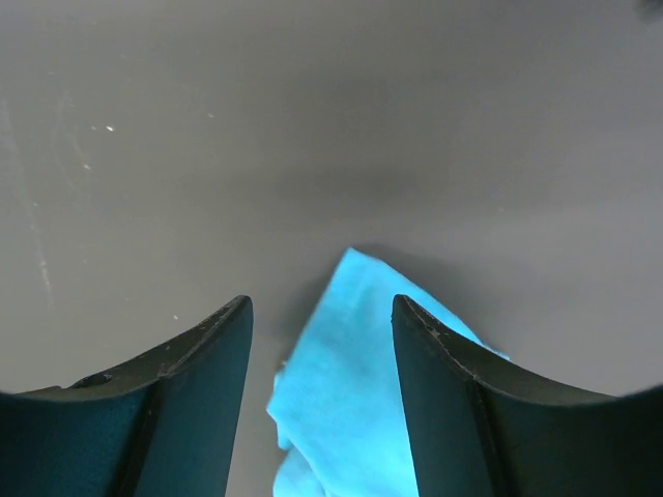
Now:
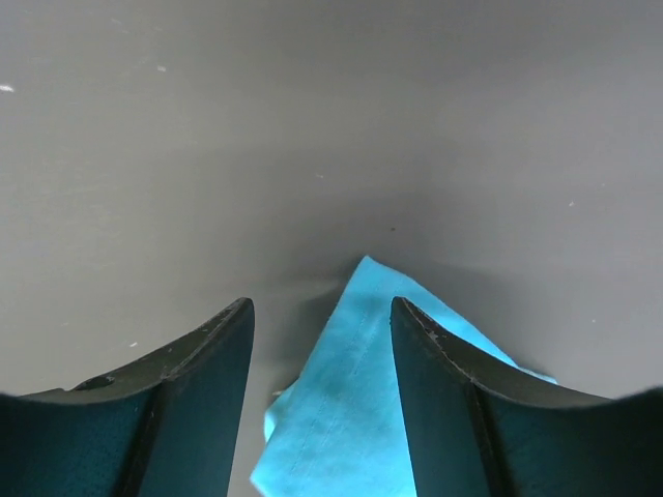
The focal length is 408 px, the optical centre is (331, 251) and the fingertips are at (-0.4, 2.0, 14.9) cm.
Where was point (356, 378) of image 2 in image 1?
[348, 335]
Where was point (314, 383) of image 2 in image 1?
[313, 336]
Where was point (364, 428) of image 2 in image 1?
[355, 371]
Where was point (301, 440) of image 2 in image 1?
[306, 380]
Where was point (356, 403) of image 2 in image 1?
[348, 352]
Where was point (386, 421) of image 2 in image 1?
[372, 367]
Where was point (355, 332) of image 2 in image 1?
[344, 303]
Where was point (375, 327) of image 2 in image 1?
[360, 299]
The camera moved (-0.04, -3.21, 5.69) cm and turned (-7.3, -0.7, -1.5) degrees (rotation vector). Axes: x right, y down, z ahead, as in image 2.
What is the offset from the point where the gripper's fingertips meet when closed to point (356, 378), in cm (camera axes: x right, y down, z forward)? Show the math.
Same point in image 1: (348, 335)
Lens distortion: small
Corrected for the turn = (348, 335) rotated by (7.3, 0.7, 1.5) degrees = (351, 282)
Shift in y = 282 - 378 = -96 px
Pixels from centre = 282 - 251 = 31 px
Depth = (focal length * move down - pixels from centre * move ahead) / shift = (408 * (-3.21) - 31 * 5.69) / (-96) = (-1309.68 - 176.39) / (-96) = -1486.07 / (-96) = 15.5 cm
Right of the camera = (x - centre x) * depth / focal length = (356 - 331) * 15.5 / 408 = 0.9 cm
Down from the camera = (y - centre y) * depth / focal length = (378 - 251) * 15.5 / 408 = 4.8 cm
Offset = (right, down, depth) - fingertips = (0.9, 4.8, 15.5) - (-0.4, 2.0, 14.9) = (1.3, 2.8, 0.6) cm
Between the fingers? no
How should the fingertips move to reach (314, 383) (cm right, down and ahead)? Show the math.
Same point in image 1: (313, 336)
Lens distortion: small
Corrected for the turn = (313, 336) rotated by (7.3, 0.7, 1.5) degrees = (317, 282)
Shift in y = 282 - 383 = -101 px
Pixels from centre = 282 - 251 = 31 px
Depth = (focal length * move down - pixels from centre * move ahead) / shift = (408 * (-3.21) - 31 * 5.69) / (-101) = (-1309.68 - 176.39) / (-101) = -1486.07 / (-101) = 14.7 cm
Right of the camera = (x - centre x) * depth / focal length = (314 - 331) * 14.7 / 408 = -0.6 cm
Down from the camera = (y - centre y) * depth / focal length = (383 - 251) * 14.7 / 408 = 4.8 cm
Offset = (right, down, depth) - fingertips = (-0.6, 4.8, 14.7) - (-0.4, 2.0, 14.9) = (-0.2, 2.8, -0.2) cm
Between the fingers? maybe
